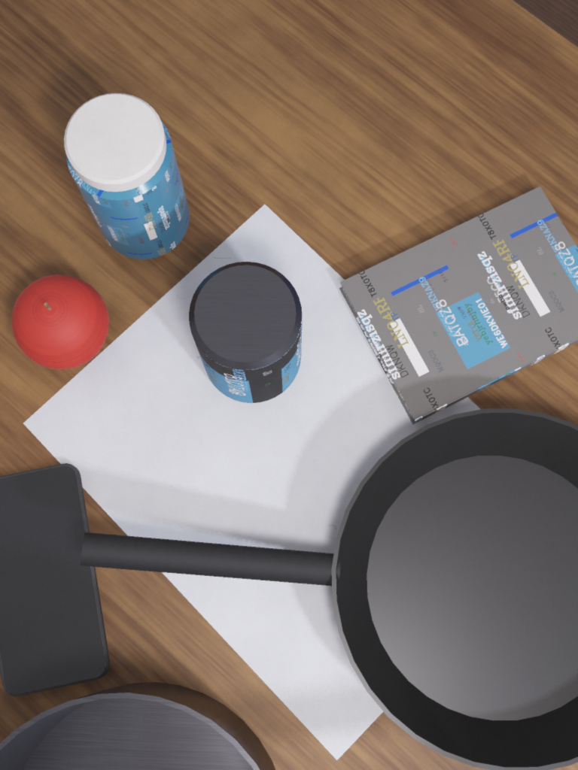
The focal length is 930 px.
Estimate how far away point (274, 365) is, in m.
0.61
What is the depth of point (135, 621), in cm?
66.7
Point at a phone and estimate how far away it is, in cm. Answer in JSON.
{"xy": [47, 584], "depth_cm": 66.5}
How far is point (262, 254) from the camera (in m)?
0.73
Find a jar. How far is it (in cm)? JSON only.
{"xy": [128, 174], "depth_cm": 60.0}
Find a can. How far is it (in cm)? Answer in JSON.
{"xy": [247, 331], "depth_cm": 60.1}
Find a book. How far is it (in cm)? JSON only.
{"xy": [470, 304], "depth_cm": 70.4}
